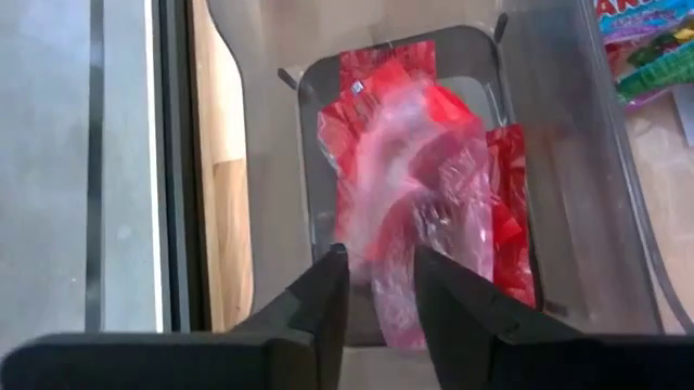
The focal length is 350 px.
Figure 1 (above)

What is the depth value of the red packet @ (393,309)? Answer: Looks like 18 centimetres.
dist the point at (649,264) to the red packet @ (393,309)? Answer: Approximately 11 centimetres.
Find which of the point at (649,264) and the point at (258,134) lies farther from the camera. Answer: My answer is the point at (258,134).
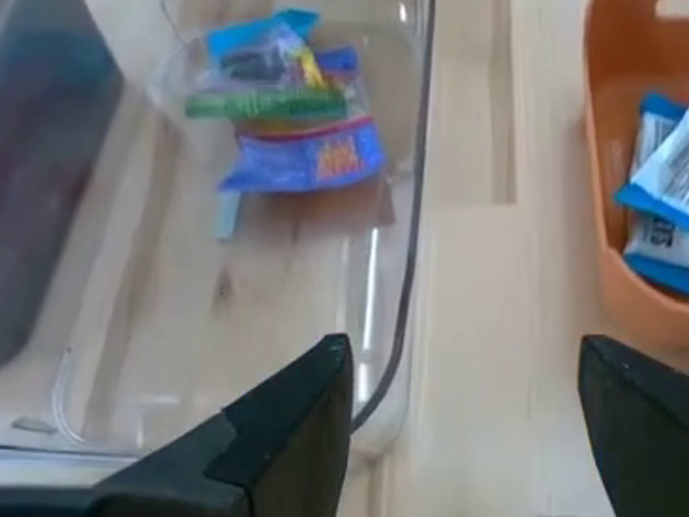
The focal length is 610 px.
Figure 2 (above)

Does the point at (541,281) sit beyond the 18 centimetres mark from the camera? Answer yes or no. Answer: yes
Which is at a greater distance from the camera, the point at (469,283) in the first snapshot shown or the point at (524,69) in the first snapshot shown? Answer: That would be the point at (524,69) in the first snapshot shown.
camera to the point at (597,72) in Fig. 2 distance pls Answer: Maybe 27 centimetres.
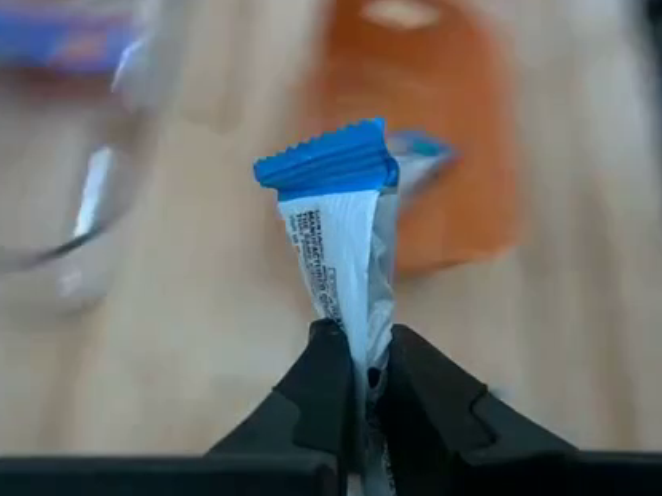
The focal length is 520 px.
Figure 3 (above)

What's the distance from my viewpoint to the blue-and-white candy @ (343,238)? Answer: 10 centimetres or so.
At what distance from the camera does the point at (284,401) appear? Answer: Looks like 7 centimetres.
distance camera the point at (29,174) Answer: 23 centimetres.
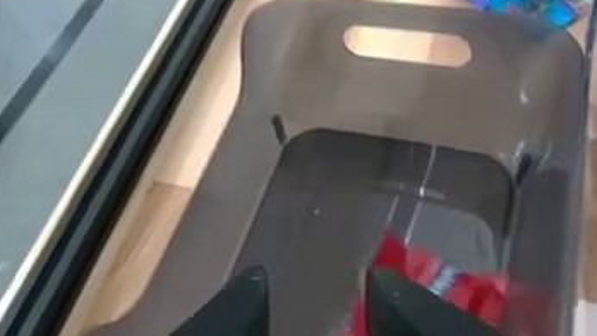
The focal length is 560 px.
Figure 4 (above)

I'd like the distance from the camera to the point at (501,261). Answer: The camera is 25 centimetres from the point at (501,261).
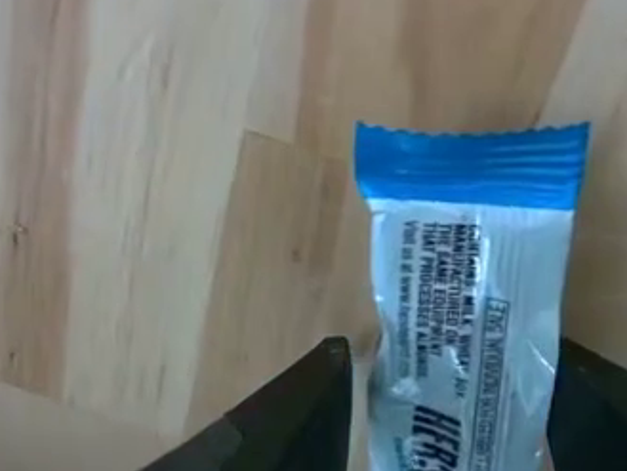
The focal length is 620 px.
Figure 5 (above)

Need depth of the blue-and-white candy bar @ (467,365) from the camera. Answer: 9 centimetres from the camera.
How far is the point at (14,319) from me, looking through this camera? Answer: Roughly 13 centimetres.
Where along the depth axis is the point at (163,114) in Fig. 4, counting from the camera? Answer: Approximately 33 centimetres.
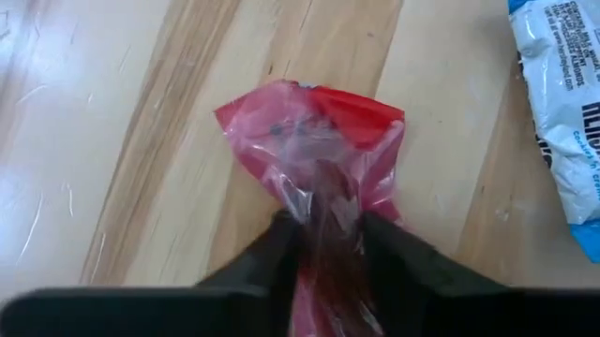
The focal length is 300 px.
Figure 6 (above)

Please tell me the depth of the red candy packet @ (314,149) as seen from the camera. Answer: 10 centimetres.
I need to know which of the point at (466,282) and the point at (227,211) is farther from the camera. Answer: It's the point at (227,211).
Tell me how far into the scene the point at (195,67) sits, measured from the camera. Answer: About 11 centimetres from the camera.
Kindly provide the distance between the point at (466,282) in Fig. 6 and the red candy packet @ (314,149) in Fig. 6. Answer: Roughly 6 centimetres.
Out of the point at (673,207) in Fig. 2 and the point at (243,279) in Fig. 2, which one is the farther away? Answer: The farther one is the point at (243,279) in Fig. 2.
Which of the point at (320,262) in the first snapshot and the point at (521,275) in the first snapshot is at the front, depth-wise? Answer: The point at (320,262) in the first snapshot is closer.
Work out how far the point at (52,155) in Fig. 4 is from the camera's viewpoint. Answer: 156 centimetres or so.
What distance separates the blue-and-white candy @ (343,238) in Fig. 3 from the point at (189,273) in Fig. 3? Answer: Just about 16 centimetres.
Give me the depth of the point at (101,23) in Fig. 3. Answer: About 26 centimetres from the camera.
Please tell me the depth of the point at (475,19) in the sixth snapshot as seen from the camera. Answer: The camera is 11 centimetres from the point at (475,19) in the sixth snapshot.
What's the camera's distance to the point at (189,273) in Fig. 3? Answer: About 24 centimetres from the camera.
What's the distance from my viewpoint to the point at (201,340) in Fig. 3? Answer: The depth is 23 centimetres.
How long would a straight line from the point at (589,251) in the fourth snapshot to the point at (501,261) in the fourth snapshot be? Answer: Straight line: 4 centimetres.
